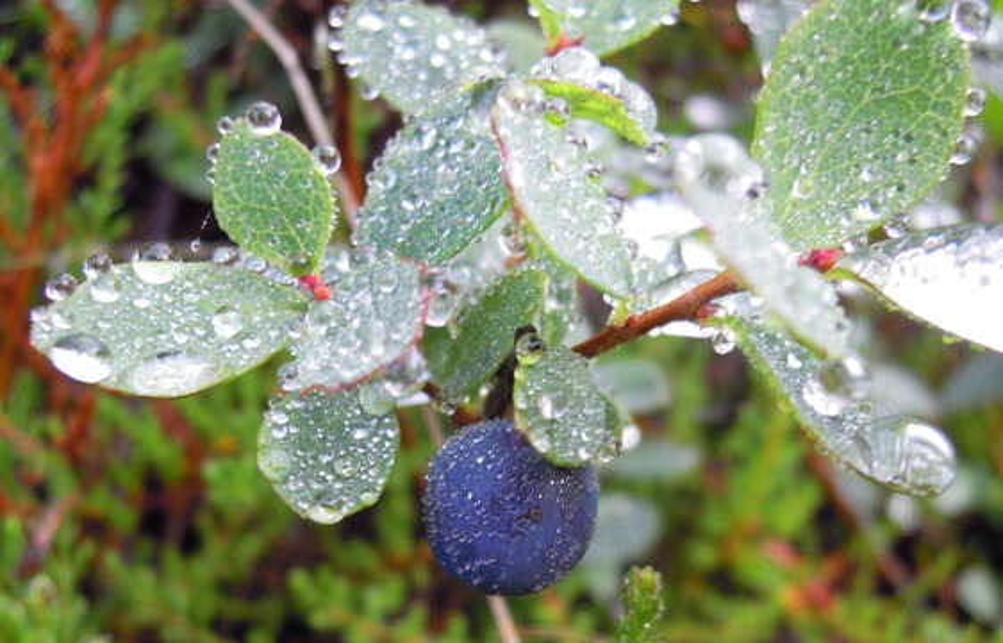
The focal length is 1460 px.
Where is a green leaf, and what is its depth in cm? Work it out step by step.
Location: (168, 325)
Opposite edges: (33, 340), (304, 308)
Size in pixels = √((304 - 33)² + (340 - 308)²) = 273 px
Real size ≈ 1.3 cm
Depth = focal length · real size / size in pixels = 1460 · 1.3 / 273 = 7.0 cm
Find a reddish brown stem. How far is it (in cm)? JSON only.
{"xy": [659, 317], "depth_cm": 6.9}
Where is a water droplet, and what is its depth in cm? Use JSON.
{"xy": [81, 358], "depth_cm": 6.5}
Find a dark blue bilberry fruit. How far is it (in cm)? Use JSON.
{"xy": [507, 511], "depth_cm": 7.0}
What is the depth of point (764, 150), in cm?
6.9
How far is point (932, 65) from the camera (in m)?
0.067
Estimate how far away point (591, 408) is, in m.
0.068
